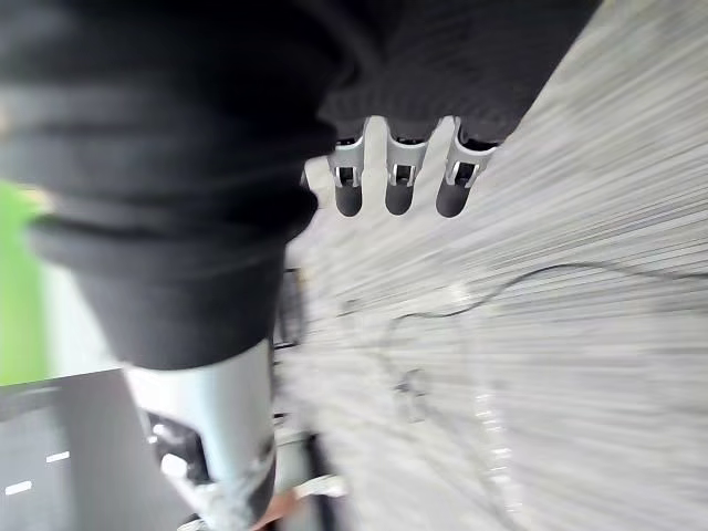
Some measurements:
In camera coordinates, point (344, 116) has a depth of 8.1 centimetres.
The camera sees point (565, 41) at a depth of 6.4 centimetres.
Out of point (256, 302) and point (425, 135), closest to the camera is point (256, 302).
